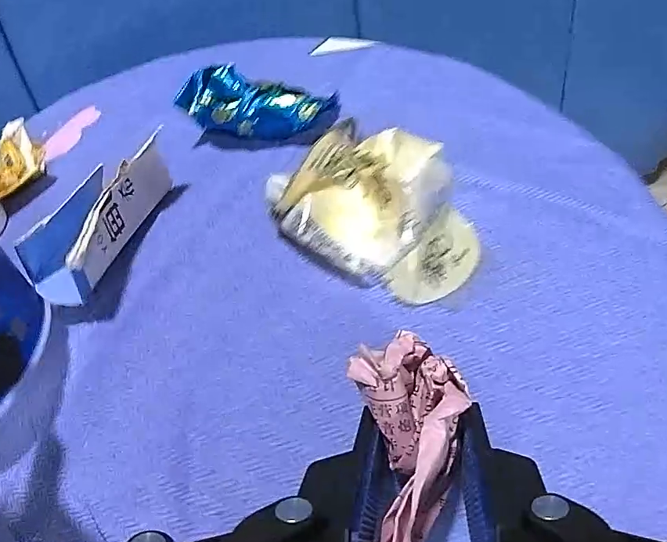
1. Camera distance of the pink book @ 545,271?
There isn't a pink book in this view.
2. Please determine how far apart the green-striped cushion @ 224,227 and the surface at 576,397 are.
There isn't a green-striped cushion in this view.
